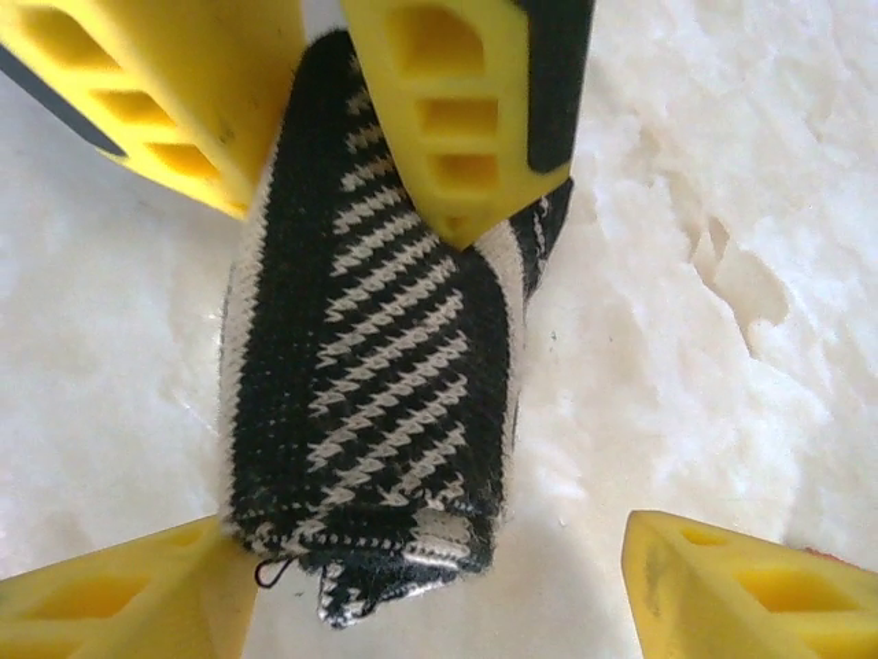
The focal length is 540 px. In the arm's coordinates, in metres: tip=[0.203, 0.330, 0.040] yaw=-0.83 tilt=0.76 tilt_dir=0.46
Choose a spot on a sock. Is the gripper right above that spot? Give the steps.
Sock: pixel (371, 353)
Going straight down, the gripper lands at: (442, 539)
Error right in the picture ≈ -0.017 m
Error up in the picture ≈ 0.028 m
Picture right, in the arm's axes = (cos(yaw), sin(yaw)) = (cos(-0.83), sin(-0.83)) = (0.675, -0.738)
Picture up, in the arm's axes = (-sin(yaw), cos(yaw)) = (0.738, 0.675)
Move = error right * picture right + error up * picture up = -0.017 * (0.675, -0.738) + 0.028 * (0.738, 0.675) = (0.009, 0.031) m
New position = tip + move = (0.203, 0.330) + (0.009, 0.031) = (0.212, 0.361) m
Distance to move = sqrt(0.009^2 + 0.031^2) = 0.032 m
Lined up (within 0.02 m)? 0.032 >= 0.02, so no
